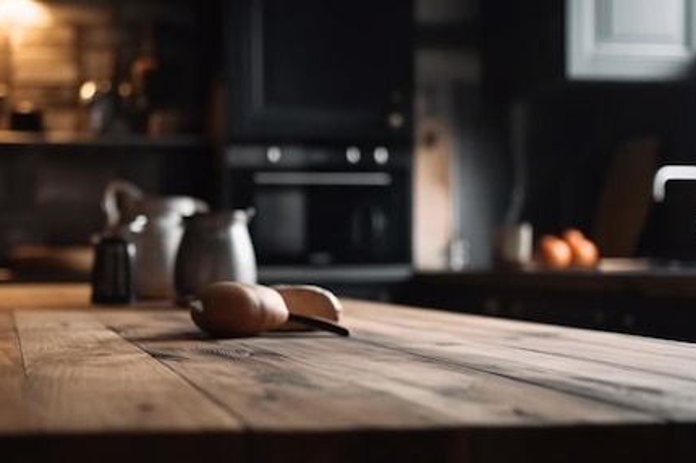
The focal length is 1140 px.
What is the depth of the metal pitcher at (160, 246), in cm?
240.8
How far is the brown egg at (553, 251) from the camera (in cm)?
367.6
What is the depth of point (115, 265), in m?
2.207
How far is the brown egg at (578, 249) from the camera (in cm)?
371.7
